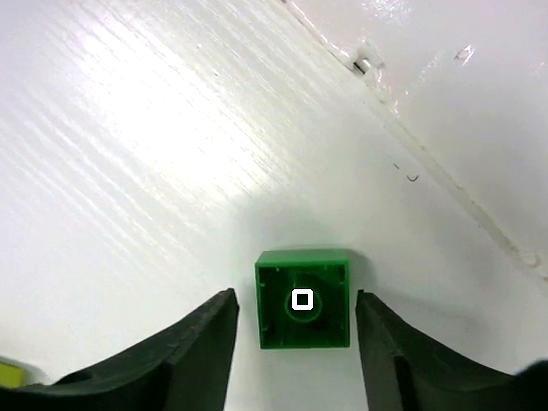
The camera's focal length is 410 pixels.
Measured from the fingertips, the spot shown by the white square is 5 millimetres away.
